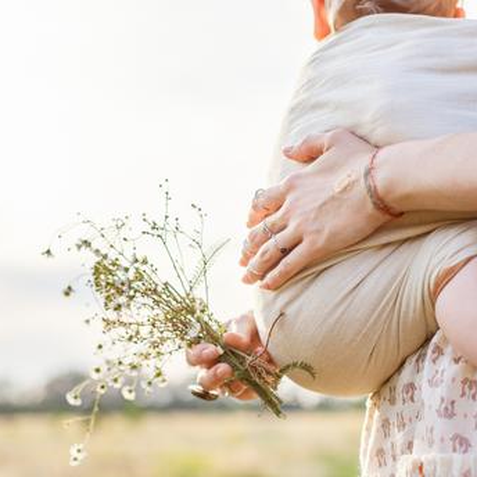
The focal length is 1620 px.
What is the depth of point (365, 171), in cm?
133.8
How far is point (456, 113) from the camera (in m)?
1.337
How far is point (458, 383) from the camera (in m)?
1.278
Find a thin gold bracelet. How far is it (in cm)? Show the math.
Location: (375, 190)
Opposite edges: (368, 161), (394, 218)
Span in pixels = sqrt((394 - 368)^2 + (218 - 161)^2) = 63 px
Actual span: about 5.1 cm
Distance from the camera = focal length * actual span / span in pixels = 1620 * 5.1 / 63 = 131.1 cm
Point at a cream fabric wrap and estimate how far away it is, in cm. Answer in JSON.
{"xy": [394, 108], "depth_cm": 135.5}
